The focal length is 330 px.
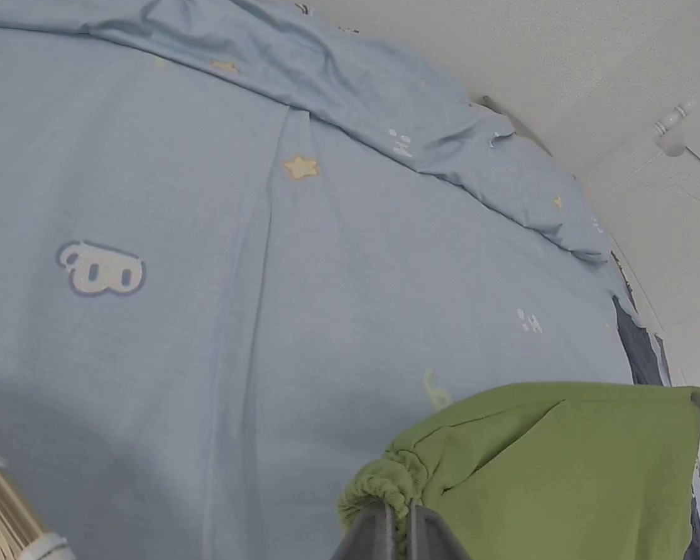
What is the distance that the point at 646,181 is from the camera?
0.84 metres

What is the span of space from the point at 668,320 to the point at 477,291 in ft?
2.84

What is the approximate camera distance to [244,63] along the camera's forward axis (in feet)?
1.16

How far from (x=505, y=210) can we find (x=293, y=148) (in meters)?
0.36

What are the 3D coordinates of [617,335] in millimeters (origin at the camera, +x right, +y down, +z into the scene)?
(530, 93, 511)

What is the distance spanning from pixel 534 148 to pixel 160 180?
2.499 ft

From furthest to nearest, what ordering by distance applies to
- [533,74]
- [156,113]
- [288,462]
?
[533,74] → [156,113] → [288,462]

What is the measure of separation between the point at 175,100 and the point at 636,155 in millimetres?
1366

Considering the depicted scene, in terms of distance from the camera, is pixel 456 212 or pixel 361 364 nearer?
pixel 361 364

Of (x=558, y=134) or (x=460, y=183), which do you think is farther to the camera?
(x=558, y=134)

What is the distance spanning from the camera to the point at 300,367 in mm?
187

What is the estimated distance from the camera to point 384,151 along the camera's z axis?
15.93 inches

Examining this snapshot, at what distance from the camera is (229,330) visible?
0.593 ft

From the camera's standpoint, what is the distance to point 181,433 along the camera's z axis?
0.14m

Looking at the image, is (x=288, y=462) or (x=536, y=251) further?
(x=536, y=251)

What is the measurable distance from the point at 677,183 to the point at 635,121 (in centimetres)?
37.9

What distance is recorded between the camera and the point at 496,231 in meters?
0.45

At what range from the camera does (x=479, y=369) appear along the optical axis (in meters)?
0.26

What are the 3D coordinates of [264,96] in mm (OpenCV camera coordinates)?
(-101, -211, 358)

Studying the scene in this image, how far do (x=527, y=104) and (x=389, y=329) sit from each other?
159.7 centimetres

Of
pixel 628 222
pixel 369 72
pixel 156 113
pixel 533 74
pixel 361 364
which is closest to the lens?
pixel 361 364

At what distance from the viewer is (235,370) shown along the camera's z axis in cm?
16.9

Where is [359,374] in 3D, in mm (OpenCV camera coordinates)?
(6, 60, 202)
